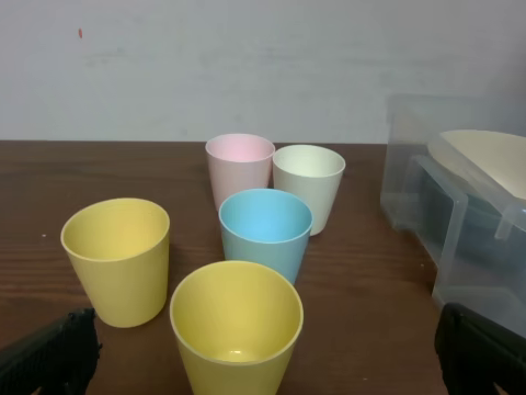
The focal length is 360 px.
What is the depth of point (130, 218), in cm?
29.2
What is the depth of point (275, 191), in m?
0.310
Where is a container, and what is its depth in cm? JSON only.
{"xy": [522, 261], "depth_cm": 23.7}
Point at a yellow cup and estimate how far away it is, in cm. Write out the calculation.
Location: (115, 236)
Opposite edges: (115, 199), (115, 326)
Apparent span = 326 - 199 = 127 px
Actual span ≈ 10.0 cm
Distance = focal length × actual span / apparent span = 360 × 10.0 / 127 = 28.3 cm
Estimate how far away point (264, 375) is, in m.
0.189
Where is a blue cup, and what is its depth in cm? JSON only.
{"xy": [265, 217], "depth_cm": 32.2}
